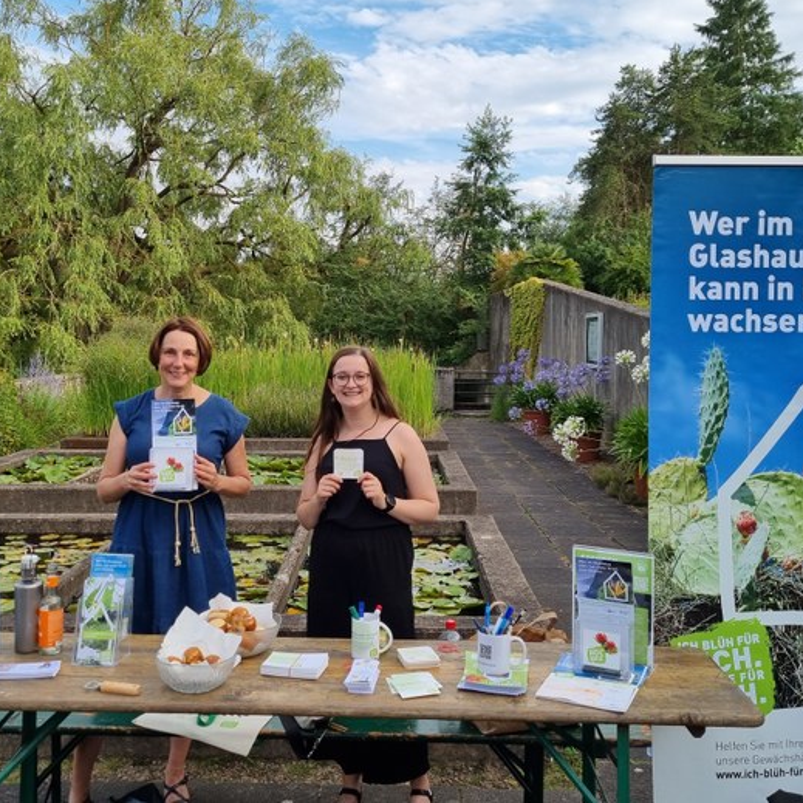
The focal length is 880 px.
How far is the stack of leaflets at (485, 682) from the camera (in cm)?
226.6
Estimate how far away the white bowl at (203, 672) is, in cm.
220.9
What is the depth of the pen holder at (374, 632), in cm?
241.0
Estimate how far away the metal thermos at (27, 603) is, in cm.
245.5
